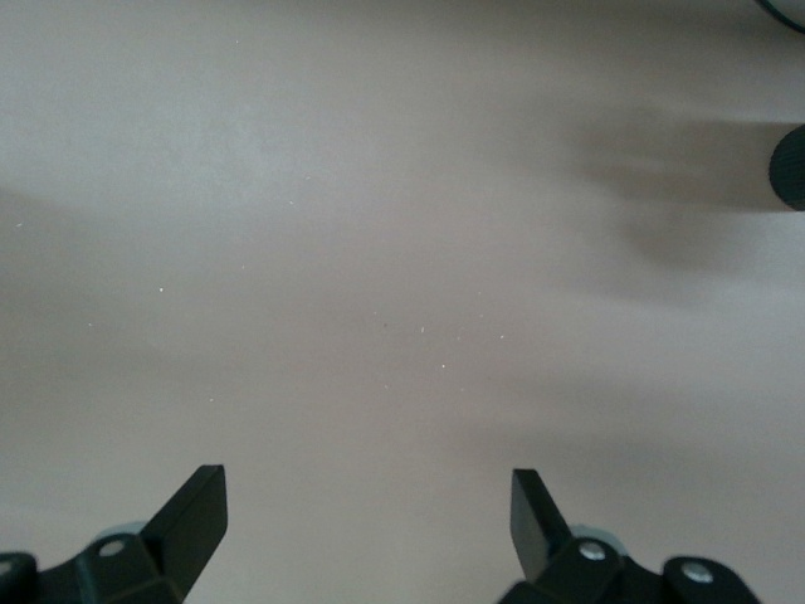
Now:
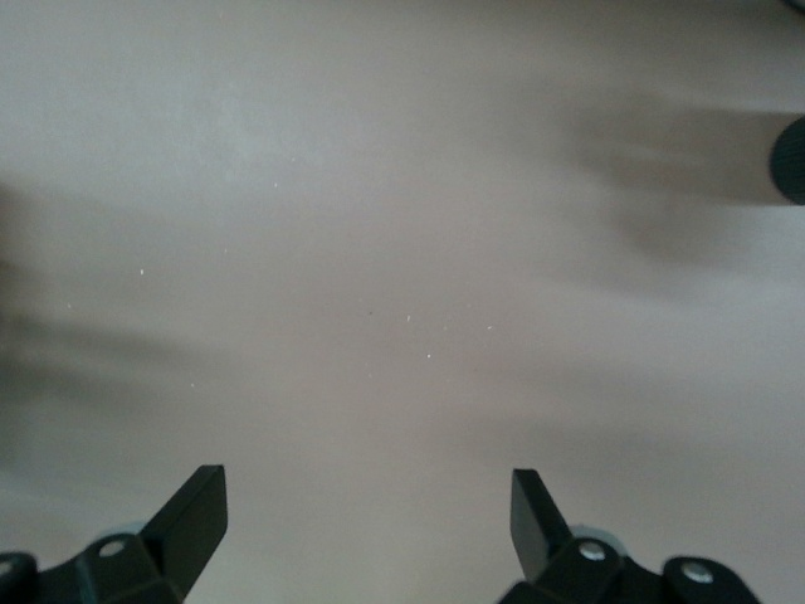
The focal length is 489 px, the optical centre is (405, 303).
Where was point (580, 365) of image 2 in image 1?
[591, 372]
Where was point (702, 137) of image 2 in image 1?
[703, 148]
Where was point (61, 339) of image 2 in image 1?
[82, 356]
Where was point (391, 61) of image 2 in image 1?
[401, 81]
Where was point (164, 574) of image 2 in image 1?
on the gripper
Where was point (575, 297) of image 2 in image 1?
[585, 305]
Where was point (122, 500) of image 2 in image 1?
[141, 515]
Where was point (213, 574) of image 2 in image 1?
[231, 588]
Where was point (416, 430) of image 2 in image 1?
[432, 440]
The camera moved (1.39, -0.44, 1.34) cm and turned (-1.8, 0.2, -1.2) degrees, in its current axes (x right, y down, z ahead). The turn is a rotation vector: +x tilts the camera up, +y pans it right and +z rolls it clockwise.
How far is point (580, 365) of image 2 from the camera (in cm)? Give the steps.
In image 1: (591, 372)
Lens distortion: small
Without the rotation = (591, 372) rotated by (1.8, -0.2, 1.2) degrees = (587, 360)
Parallax in x = 587 - 580 = 7 px, too small to triangulate
Estimated depth: about 56.5 cm
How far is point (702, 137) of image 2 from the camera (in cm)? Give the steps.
In image 1: (703, 148)
Lens distortion: small
Without the rotation = (703, 148) rotated by (1.8, -0.2, 1.2) degrees = (707, 138)
Parallax in x = 707 - 702 = 5 px, too small to triangulate
Estimated depth: about 52.1 cm
